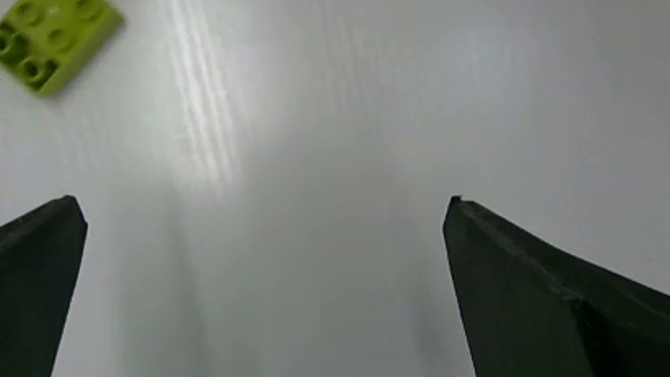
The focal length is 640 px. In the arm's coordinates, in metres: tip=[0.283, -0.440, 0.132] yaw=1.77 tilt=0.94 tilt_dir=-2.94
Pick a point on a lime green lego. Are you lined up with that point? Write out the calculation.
Lime green lego: pixel (59, 23)
Spot straight below the gripper: (276, 203)
Error right in the image ≈ -0.084 m
Error up in the image ≈ 0.072 m
Image right, in the arm's axes = (cos(yaw), sin(yaw)) = (cos(1.77), sin(1.77)) = (-0.198, 0.980)
Image up, in the arm's axes = (-sin(yaw), cos(yaw)) = (-0.980, -0.198)
Move = error right × image right + error up × image up = -0.084 × (-0.198, 0.980) + 0.072 × (-0.980, -0.198) = (-0.054, -0.097) m
New position = tip + move = (0.283, -0.440) + (-0.054, -0.097) = (0.229, -0.537) m
Length of the move = √((-0.054)² + (-0.097)²) = 0.111 m
Lined up (within 0.02 m)? 0.111 ≥ 0.02, so no
